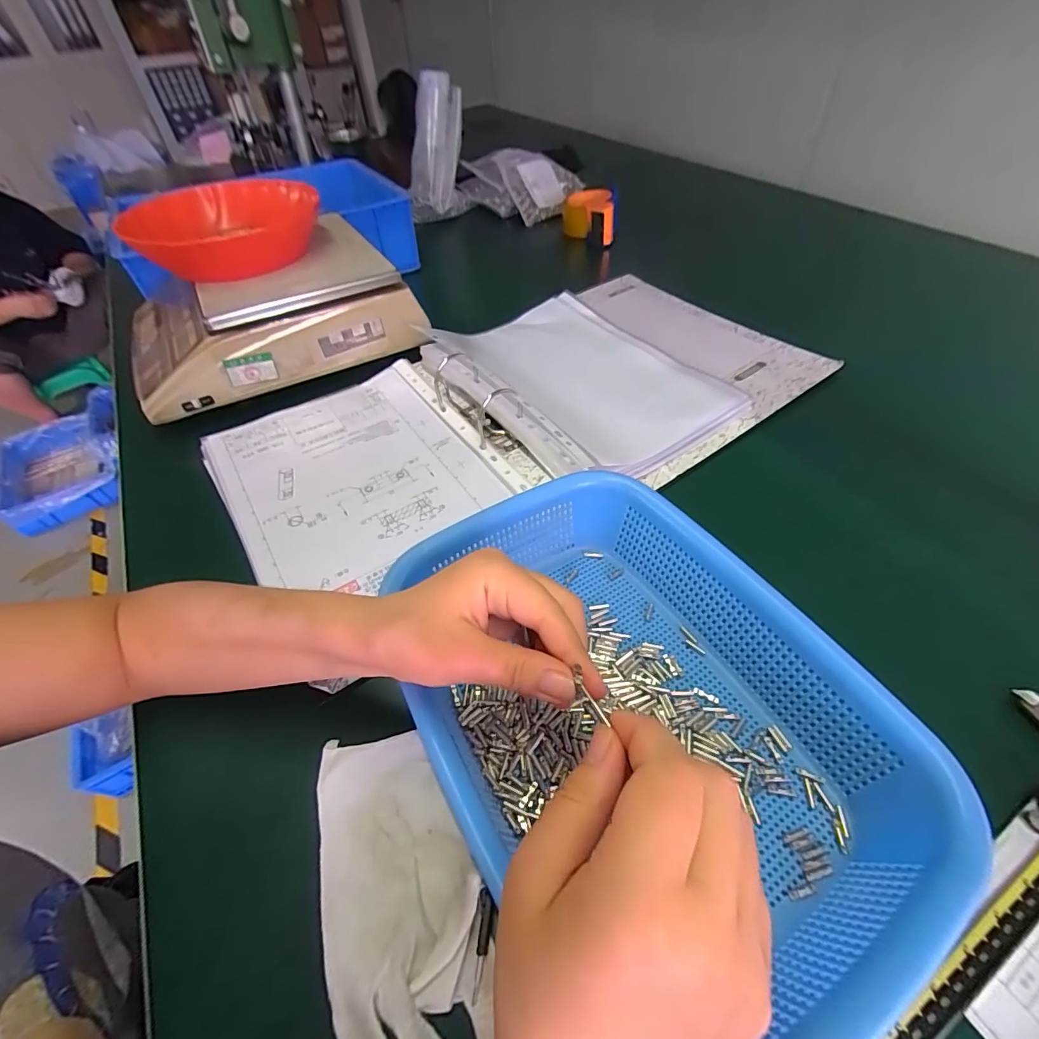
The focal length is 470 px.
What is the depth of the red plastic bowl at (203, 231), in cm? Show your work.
Endpoints: (112, 230), (319, 197)
True size ≈ 23.0 cm
Size in pixels = √((319 - 112)² + (230 - 197)²) = 210 px
Depth = focal length · true size / size in pixels = 470 · 23.0 / 210 = 51.5 cm
